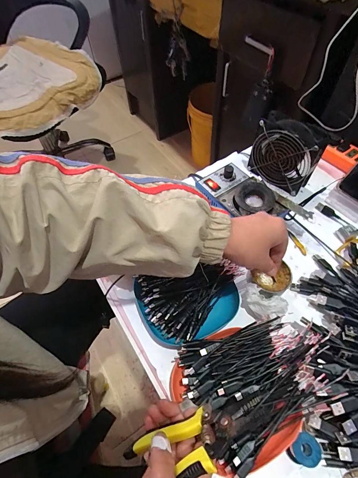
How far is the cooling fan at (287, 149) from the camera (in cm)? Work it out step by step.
Opposite edges: (301, 122), (269, 184)
Physical size ≈ 13.3 cm
Size in pixels = sqrt((301 - 269)^2 + (184 - 122)^2) = 70 px
Focal length ≈ 270 px
Depth = focal length * physical size / size in pixels = 270 * 13.3 / 70 = 51.3 cm
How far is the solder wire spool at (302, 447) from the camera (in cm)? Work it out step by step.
Opposite edges: (293, 442), (319, 462)
Physical size ≈ 3.8 cm
Size in pixels = sqrt((319 - 293)^2 + (462 - 442)^2) = 33 px
Depth = focal length * physical size / size in pixels = 270 * 3.8 / 33 = 31.1 cm
